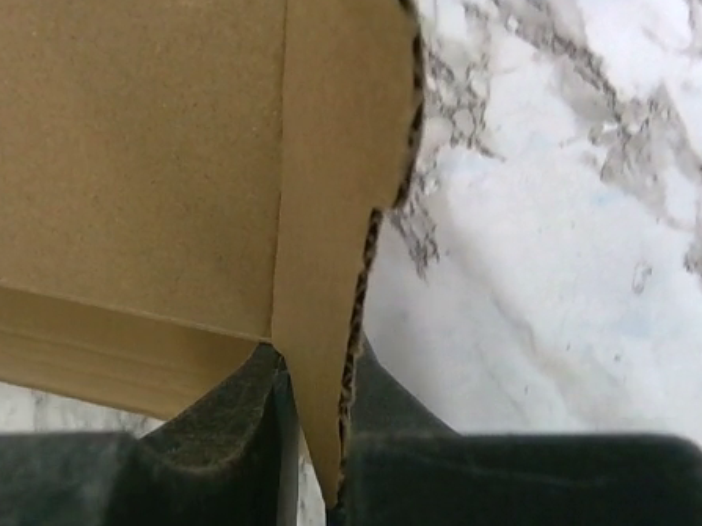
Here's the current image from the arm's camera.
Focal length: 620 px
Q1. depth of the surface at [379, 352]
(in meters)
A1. roughly 0.244 meters

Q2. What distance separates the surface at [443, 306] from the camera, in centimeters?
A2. roughly 24.4 centimeters

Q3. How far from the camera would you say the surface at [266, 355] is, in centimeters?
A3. roughly 11.2 centimeters

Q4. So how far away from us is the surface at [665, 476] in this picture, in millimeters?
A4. roughly 33 millimeters

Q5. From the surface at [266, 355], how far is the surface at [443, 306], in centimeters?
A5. roughly 14.2 centimeters

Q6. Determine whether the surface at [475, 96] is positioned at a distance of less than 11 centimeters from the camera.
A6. no

